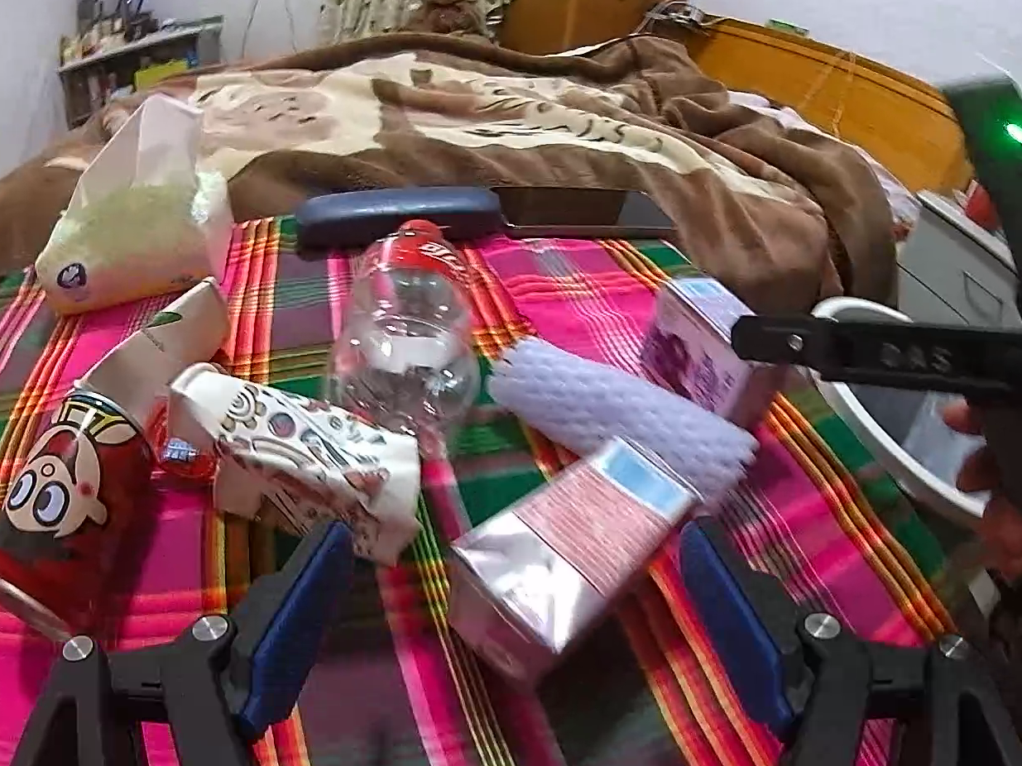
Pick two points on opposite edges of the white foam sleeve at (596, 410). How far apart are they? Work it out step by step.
Actual span ≈ 11.3 cm
Endpoints: (493, 364), (745, 476)
Span in pixels = √((745 - 493)² + (476 - 364)²) = 276 px
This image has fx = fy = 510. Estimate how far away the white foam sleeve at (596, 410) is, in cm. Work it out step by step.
Distance = focal length × actual span / span in pixels = 510 × 11.3 / 276 = 20.9 cm
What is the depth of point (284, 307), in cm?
27.2
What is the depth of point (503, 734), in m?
0.13
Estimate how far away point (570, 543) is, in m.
0.13
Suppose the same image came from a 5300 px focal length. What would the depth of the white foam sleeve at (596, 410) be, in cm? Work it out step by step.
Distance = focal length × actual span / span in pixels = 5300 × 11.3 / 276 = 217.0 cm
